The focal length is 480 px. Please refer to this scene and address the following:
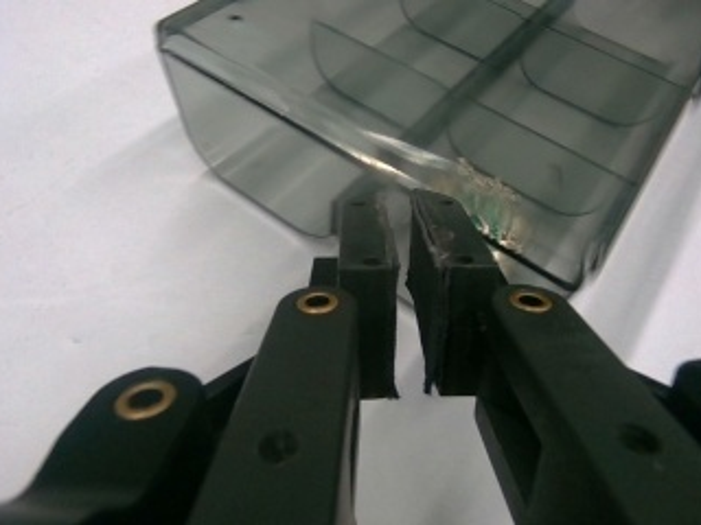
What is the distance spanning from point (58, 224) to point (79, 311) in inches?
1.30

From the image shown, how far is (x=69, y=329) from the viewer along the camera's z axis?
12.9 centimetres

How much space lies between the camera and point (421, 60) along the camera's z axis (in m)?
0.20

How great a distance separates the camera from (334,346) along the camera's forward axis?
0.212 ft

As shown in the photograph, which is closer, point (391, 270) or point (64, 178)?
point (391, 270)

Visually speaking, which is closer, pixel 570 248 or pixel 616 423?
pixel 616 423

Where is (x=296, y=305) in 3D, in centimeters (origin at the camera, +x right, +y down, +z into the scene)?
(-0.8, 0.7, 7.5)

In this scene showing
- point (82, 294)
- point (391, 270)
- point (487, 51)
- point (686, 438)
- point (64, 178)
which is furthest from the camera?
point (487, 51)

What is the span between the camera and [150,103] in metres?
0.18

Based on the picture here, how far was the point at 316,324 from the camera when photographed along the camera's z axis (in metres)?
0.07

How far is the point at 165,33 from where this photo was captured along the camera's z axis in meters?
0.13

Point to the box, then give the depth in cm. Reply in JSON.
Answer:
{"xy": [478, 99], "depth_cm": 19.0}

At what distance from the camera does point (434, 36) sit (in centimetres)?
21.2

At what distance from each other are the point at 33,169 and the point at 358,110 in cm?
11.2

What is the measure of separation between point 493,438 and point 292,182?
0.283ft

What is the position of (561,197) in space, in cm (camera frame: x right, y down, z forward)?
(7.4, -2.3, 16.3)

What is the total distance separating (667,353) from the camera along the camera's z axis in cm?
13.5

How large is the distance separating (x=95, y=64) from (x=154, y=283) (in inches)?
4.24
